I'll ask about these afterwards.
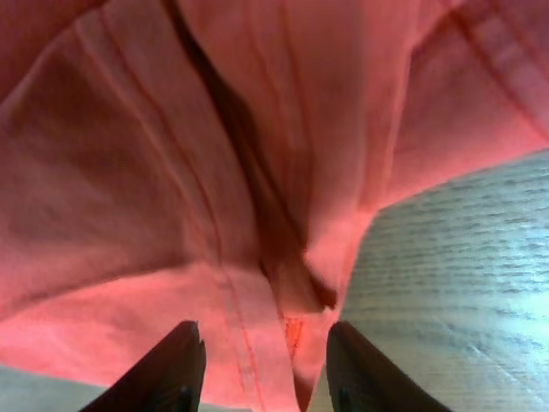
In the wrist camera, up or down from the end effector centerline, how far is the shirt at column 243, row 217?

Up by 0.7 inches

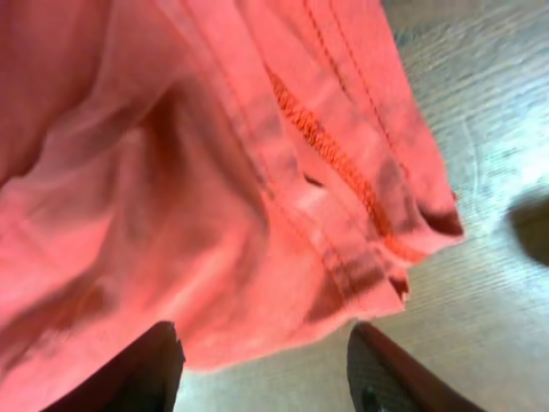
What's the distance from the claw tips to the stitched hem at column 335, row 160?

2.5 inches

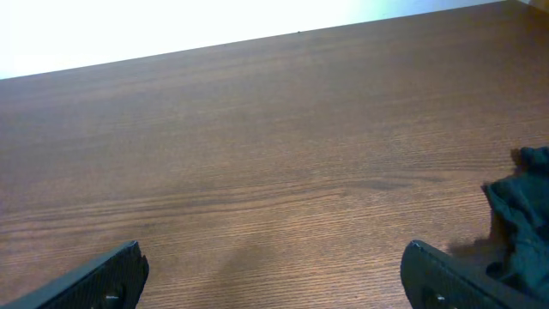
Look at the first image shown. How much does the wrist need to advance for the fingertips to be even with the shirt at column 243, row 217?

1.4 inches

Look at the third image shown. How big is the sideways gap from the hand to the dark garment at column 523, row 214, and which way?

Right by 8.2 inches

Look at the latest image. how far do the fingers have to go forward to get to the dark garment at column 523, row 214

4.6 inches

